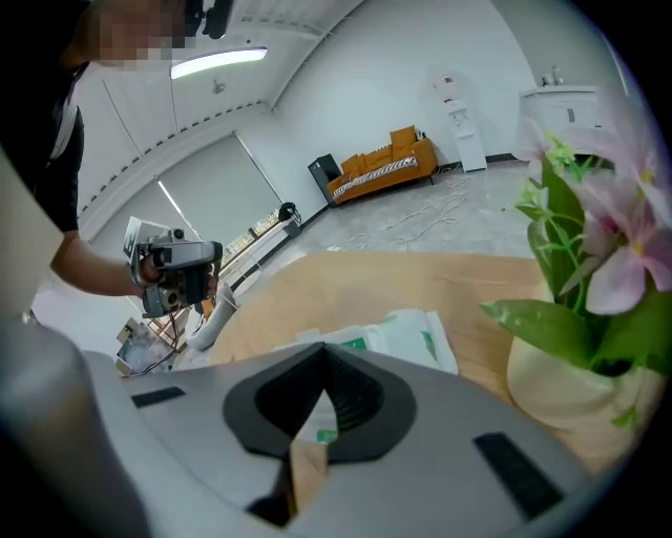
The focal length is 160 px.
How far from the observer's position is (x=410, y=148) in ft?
5.680

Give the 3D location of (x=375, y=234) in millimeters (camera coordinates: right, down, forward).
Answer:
(409, -295, 1420)

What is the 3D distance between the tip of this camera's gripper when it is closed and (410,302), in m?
0.166

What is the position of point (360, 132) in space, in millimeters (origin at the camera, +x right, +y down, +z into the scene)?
(498, -2251, 2179)

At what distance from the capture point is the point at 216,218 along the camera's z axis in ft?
8.200

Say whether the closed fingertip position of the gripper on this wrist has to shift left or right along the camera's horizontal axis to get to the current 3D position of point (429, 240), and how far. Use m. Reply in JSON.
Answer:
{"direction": "right", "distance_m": 0.670}

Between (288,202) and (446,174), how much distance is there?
2.822 meters

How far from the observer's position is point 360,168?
2489mm

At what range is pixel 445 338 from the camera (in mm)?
131

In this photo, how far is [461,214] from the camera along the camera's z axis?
0.956 m

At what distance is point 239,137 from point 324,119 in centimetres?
172.7

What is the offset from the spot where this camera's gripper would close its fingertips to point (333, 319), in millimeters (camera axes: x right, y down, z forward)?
(11, 41, 166)

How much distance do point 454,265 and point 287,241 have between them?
10.675ft

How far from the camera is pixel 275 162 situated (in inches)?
114.77

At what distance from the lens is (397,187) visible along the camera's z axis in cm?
222.9

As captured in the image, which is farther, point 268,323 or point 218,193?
point 218,193

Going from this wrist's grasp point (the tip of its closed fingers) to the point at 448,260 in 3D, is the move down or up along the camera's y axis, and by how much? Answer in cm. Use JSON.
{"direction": "up", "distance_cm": 6.4}

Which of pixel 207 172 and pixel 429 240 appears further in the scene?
pixel 207 172

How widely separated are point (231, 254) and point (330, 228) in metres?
2.007

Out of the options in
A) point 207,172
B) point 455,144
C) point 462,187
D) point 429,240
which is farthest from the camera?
point 207,172

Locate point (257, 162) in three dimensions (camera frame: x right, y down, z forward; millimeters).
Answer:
(-1488, -2123, 2716)

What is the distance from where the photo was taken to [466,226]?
845mm

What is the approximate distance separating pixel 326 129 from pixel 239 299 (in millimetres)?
3221

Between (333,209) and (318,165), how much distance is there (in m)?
0.946

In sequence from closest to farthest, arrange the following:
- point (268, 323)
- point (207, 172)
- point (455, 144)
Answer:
point (268, 323), point (455, 144), point (207, 172)

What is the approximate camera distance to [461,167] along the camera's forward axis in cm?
161.0
